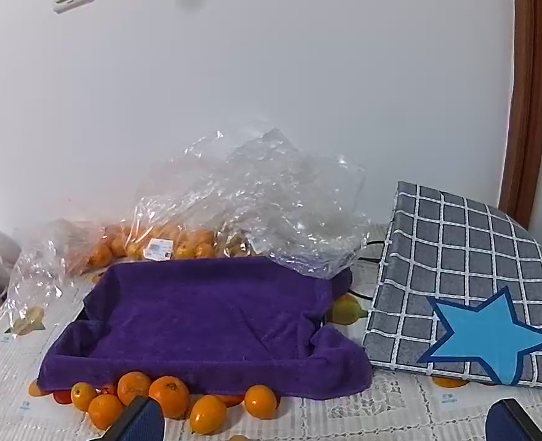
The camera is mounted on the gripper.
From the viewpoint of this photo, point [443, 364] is 338 mm away.
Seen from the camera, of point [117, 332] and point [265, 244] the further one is point [265, 244].
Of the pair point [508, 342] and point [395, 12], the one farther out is point [395, 12].
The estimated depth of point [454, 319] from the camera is 396 mm.
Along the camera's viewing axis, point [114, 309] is 514 mm out.
